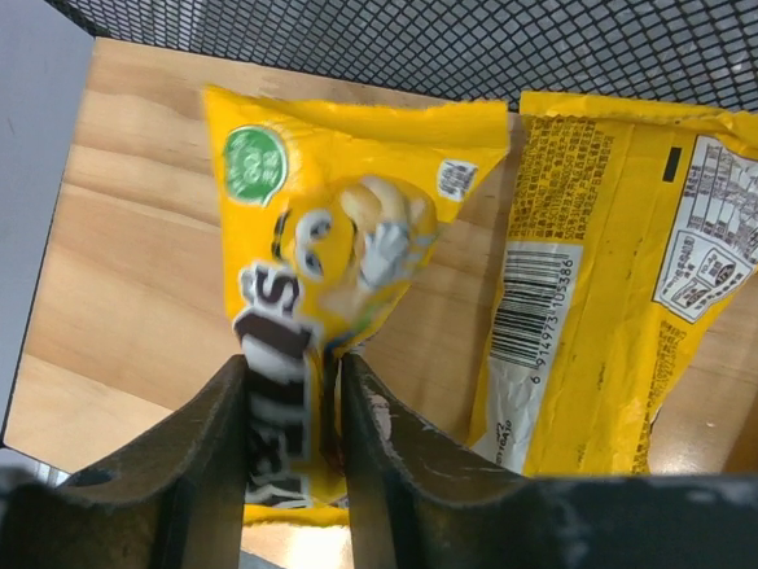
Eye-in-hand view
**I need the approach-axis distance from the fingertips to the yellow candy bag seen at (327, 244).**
0.008 m.

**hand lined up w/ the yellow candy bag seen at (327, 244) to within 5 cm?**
Yes.

